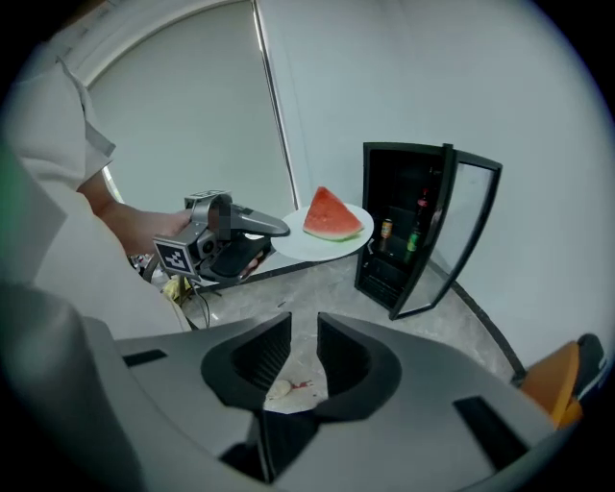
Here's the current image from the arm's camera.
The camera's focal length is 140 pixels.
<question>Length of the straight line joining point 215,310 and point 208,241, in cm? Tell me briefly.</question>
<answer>Around 143.9 cm.</answer>
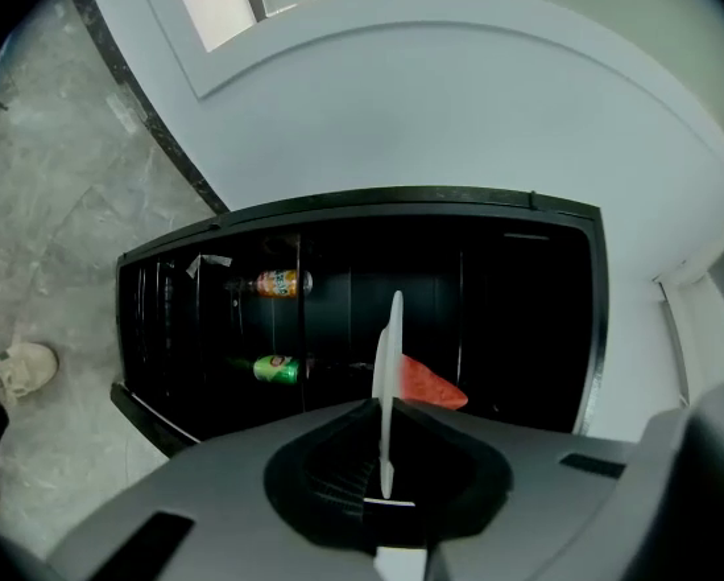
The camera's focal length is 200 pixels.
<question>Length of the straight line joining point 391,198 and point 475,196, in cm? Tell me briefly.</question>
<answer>Around 8.5 cm.</answer>
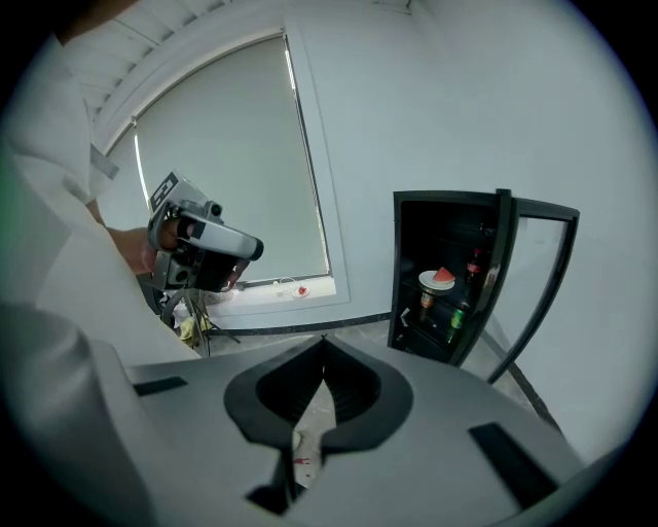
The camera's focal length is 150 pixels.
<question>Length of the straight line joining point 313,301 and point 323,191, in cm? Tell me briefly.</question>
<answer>Around 79.3 cm.</answer>
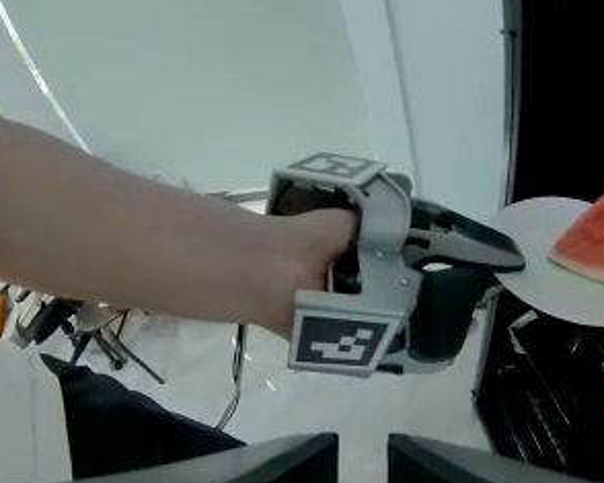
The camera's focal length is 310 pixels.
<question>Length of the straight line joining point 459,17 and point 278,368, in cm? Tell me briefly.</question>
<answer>Around 124.2 cm.</answer>
